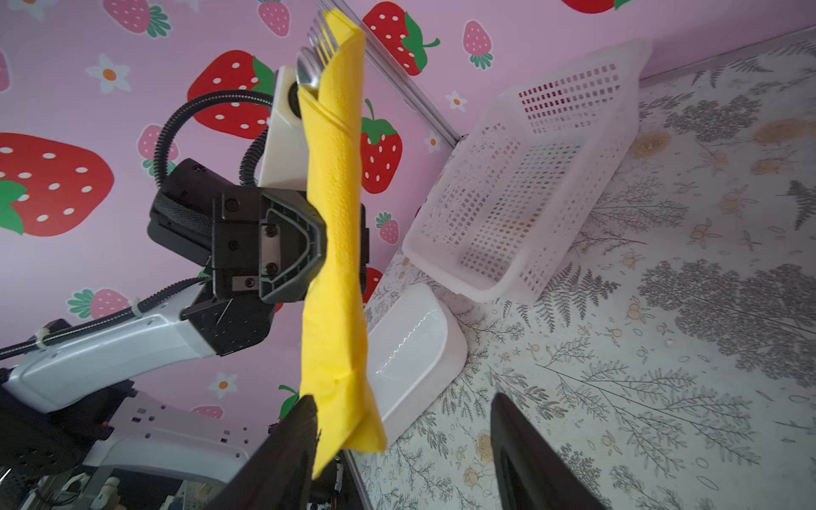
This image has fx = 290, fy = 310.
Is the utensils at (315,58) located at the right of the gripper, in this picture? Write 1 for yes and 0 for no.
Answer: 0
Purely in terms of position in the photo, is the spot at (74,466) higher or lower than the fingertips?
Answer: Lower.
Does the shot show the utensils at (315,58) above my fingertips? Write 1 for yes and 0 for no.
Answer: 1.
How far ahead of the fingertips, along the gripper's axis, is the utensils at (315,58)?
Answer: Around 9.1 centimeters.
